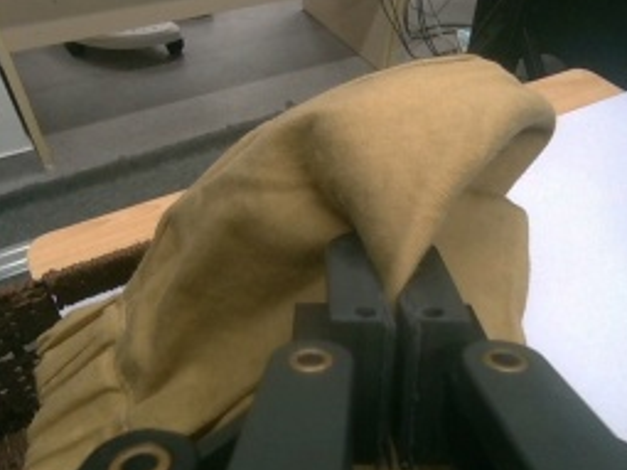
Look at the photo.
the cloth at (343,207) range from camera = 11.4 cm
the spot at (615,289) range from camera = 47.9 cm
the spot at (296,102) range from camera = 180.9 cm
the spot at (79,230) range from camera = 52.4 cm
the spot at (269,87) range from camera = 186.6 cm
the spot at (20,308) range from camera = 30.5 cm
